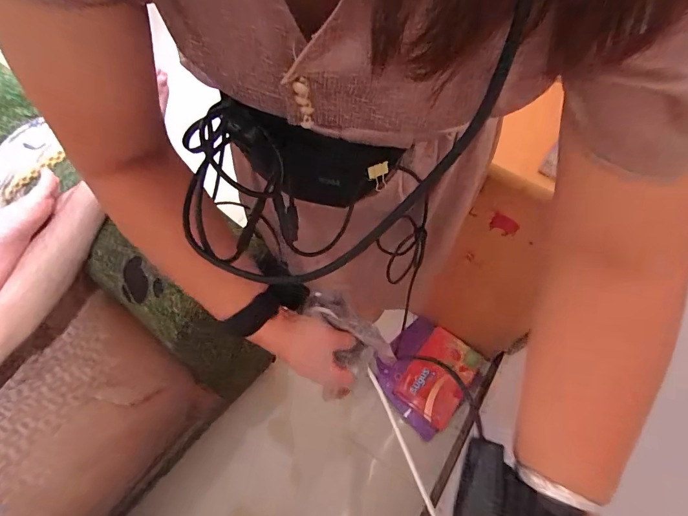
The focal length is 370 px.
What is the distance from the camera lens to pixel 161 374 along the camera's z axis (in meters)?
0.73

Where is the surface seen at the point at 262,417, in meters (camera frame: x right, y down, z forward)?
(-0.315, 0.618, 1.448)

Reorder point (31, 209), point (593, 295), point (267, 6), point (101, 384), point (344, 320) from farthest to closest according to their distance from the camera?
point (101, 384) → point (31, 209) → point (344, 320) → point (593, 295) → point (267, 6)

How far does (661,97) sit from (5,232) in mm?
814

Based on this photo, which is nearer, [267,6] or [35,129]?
[267,6]

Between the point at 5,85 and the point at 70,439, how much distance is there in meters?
0.68

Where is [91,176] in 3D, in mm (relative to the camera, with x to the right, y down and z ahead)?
(-221, -71, 326)

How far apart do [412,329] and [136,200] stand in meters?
0.99

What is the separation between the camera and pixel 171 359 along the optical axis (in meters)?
0.76

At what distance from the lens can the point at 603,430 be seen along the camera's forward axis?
0.27 m

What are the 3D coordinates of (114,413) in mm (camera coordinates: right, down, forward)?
(-417, 283, 679)

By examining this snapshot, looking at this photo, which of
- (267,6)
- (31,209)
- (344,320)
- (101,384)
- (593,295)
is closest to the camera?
(267,6)

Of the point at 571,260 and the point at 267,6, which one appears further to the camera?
the point at 571,260

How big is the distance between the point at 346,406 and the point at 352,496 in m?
0.33

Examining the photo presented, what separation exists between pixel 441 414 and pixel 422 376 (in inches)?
4.55

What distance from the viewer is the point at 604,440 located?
268mm

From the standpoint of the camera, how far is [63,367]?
2.520 ft

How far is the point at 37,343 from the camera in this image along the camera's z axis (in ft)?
2.71

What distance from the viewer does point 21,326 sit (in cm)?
64.6

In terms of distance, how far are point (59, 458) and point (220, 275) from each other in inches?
22.36

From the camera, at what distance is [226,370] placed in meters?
0.87

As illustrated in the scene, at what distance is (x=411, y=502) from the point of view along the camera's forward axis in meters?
1.38

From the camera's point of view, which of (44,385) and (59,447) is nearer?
(59,447)
